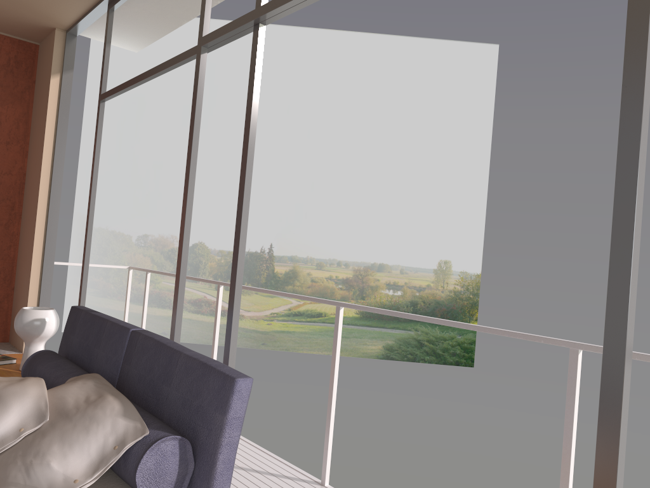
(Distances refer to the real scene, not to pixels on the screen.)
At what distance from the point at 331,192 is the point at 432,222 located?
4106 millimetres

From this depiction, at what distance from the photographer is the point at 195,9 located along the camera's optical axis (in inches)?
172

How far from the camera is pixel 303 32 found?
22.1 metres

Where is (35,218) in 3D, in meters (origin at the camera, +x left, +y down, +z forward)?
(2.55, -0.22, 4.97)

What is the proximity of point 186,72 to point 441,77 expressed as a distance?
1002 cm

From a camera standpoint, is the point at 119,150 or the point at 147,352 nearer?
the point at 147,352

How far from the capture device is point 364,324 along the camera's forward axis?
2184 cm

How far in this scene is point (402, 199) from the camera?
22.0 meters

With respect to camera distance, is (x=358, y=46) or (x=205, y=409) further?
(x=358, y=46)

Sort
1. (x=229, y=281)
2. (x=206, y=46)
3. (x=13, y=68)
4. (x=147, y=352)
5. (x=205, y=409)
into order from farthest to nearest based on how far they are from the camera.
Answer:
(x=229, y=281), (x=13, y=68), (x=206, y=46), (x=147, y=352), (x=205, y=409)

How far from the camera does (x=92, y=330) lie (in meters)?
2.62

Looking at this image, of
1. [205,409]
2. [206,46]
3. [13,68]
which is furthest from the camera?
[13,68]

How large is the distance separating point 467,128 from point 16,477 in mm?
22092

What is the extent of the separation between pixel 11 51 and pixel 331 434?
4.68 metres

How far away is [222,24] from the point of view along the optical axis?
2213 centimetres

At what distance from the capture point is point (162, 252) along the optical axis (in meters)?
21.9

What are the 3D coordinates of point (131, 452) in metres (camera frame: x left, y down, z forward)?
(0.57, 0.61, 1.66)

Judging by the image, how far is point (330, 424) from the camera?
10.1 ft

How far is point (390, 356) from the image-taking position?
71.5 ft

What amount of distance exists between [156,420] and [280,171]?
67.2ft

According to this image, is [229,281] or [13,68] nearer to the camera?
[13,68]

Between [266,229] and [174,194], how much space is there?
3820 mm

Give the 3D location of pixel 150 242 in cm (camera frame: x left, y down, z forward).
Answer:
(677, -6, 2187)
